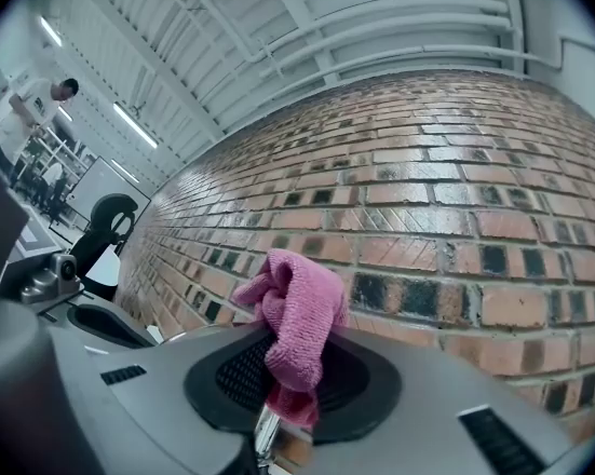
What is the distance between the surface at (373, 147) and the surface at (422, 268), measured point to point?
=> 32.5 cm
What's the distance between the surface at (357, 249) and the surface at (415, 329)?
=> 13.9 cm
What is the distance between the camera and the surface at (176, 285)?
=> 45.1 cm
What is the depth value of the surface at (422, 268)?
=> 18.8 cm
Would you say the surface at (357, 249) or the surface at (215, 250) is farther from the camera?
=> the surface at (215, 250)
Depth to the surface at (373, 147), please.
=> 36.5 cm
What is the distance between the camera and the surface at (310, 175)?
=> 41.6 cm
